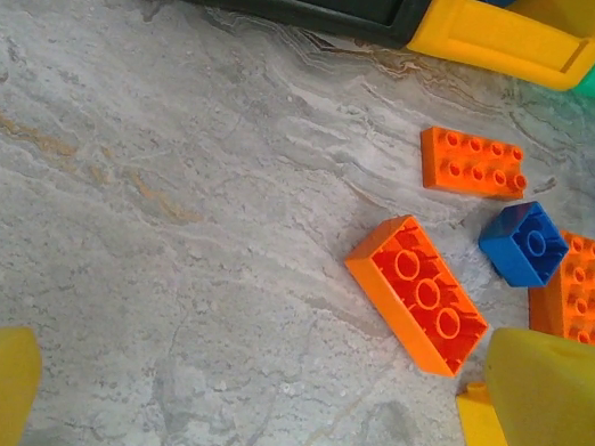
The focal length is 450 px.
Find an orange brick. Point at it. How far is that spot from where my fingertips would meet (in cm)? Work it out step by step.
Where the fingertips would meet: pixel (261, 353), depth ≈ 9.3 cm
Orange brick: pixel (405, 276), depth ≈ 19.1 cm
Forward = object depth − fingertip depth = 19.1 − 9.3 = 9.8 cm
Right of the fingertips ≈ 6.3 cm
Down from the fingertips ≈ 0.4 cm
Total distance = √(forward² + right² + down²) = √(9.8² + 6.3² + 0.4²) = 11.7 cm
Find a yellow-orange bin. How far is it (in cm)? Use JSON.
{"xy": [547, 39], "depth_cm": 23.2}
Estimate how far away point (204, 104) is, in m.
0.195
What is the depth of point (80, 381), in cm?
15.3
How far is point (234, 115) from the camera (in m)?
0.199
